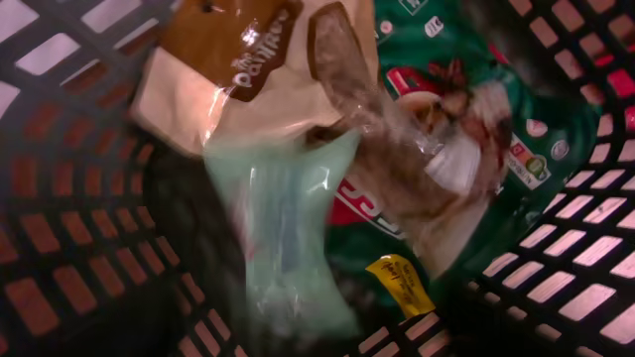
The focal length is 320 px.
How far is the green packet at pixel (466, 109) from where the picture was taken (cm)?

19.8 centimetres.

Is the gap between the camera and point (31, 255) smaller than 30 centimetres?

Yes.

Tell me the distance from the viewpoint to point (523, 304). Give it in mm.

180 millimetres.

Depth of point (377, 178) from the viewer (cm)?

19.6 centimetres.

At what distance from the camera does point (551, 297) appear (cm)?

17.1 centimetres.

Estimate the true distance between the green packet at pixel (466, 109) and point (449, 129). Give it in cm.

2.1 centimetres.

